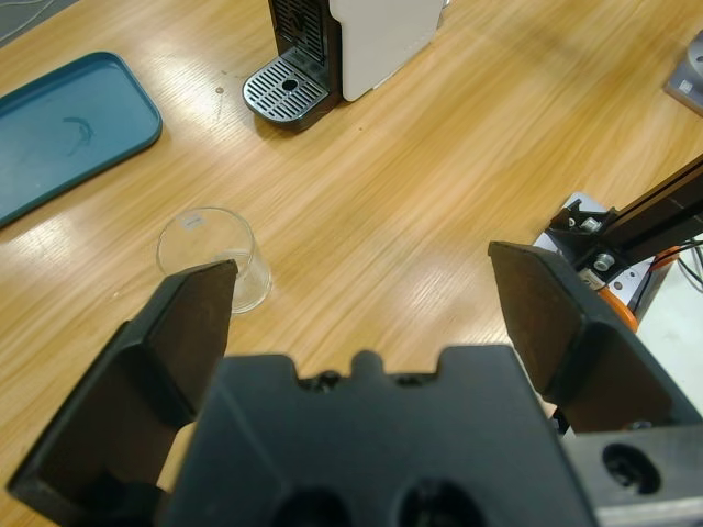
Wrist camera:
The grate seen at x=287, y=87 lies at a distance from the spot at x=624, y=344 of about 41.4 cm.
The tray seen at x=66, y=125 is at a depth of 37.1 cm.
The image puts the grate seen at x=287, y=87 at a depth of 37.5 cm.
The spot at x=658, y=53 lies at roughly 47.4 cm from the camera.
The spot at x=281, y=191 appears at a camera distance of 36.4 cm.
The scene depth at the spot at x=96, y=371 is 6.7 cm.
